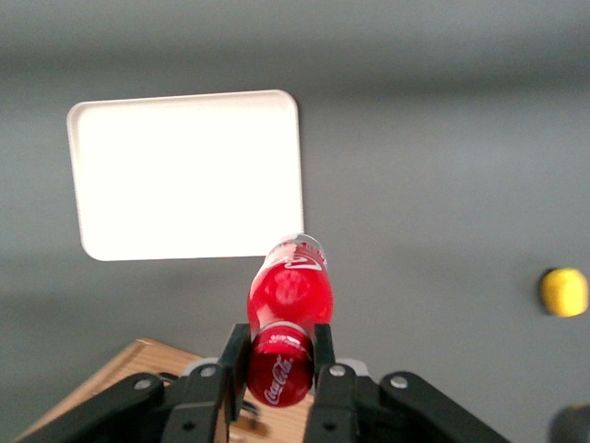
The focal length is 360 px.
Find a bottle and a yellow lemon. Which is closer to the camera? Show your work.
Bottle: pixel (287, 295), depth ≈ 17.9 cm
Yellow lemon: pixel (563, 292), depth ≈ 55.4 cm
Depths: 17.9 < 55.4
Closer: bottle
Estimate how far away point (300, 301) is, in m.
0.178
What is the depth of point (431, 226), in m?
0.586
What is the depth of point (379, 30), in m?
0.545
